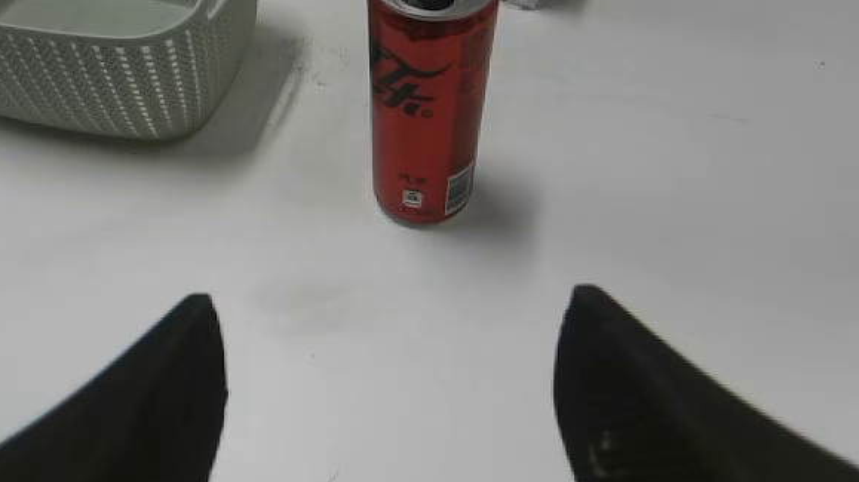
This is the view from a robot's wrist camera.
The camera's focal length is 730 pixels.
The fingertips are 21 cm off the table.
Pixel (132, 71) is 7 cm above the table.
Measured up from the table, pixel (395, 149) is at 6 cm.
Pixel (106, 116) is 3 cm above the table.
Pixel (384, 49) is 12 cm above the table.
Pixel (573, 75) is 0 cm above the table.
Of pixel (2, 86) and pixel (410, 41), pixel (410, 41) is higher.
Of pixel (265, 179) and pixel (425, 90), pixel (265, 179) is lower.
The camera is 32 cm above the table.
